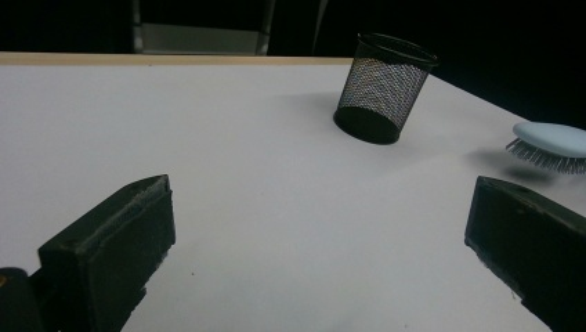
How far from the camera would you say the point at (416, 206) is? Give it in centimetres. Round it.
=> 26
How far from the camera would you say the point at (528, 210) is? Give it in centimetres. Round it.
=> 7
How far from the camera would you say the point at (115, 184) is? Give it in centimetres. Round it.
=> 20
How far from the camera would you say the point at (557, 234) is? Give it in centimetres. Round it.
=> 7
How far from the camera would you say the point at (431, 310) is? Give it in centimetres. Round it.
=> 18
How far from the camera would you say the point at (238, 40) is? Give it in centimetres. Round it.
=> 180
